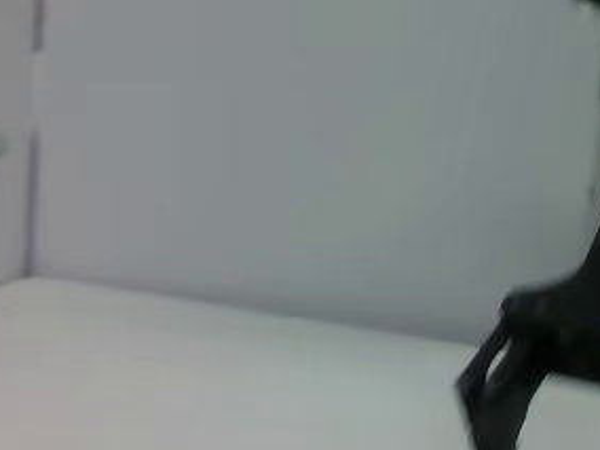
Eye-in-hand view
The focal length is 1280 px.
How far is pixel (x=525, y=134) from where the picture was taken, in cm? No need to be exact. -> 87 cm.
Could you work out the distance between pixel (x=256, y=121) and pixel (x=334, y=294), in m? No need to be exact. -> 0.14 m.
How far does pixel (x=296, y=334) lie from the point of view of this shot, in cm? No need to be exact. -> 87 cm.
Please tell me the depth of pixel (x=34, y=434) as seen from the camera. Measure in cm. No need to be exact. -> 67 cm.
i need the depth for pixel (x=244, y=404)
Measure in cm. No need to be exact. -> 74 cm.
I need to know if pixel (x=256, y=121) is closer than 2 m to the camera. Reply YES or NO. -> YES.
